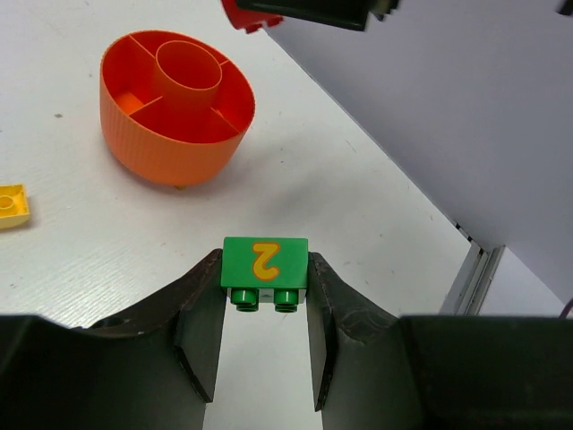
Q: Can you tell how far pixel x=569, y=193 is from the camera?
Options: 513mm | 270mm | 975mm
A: 513mm
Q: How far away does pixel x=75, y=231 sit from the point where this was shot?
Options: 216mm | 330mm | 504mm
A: 330mm
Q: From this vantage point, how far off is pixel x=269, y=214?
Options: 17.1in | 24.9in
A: 17.1in
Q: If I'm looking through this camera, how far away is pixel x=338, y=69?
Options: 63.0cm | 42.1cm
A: 63.0cm
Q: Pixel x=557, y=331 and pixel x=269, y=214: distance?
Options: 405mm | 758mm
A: 405mm
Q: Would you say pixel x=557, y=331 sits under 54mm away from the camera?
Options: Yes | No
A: Yes
